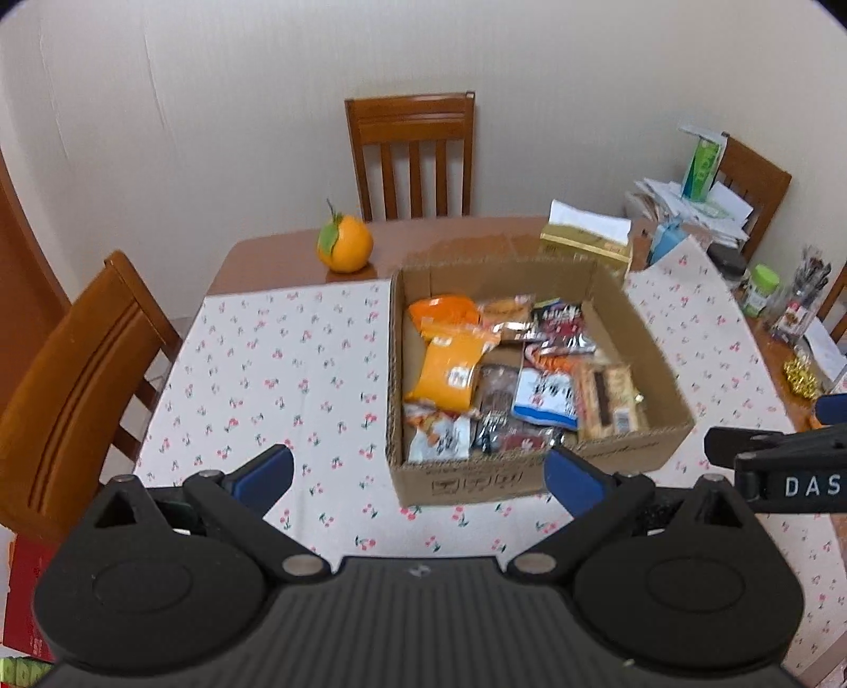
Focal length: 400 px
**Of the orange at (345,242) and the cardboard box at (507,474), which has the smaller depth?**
The cardboard box is closer.

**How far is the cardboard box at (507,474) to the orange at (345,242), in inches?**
Around 14.9 in, point to point.

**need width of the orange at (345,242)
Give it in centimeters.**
Probably around 7.8 cm.

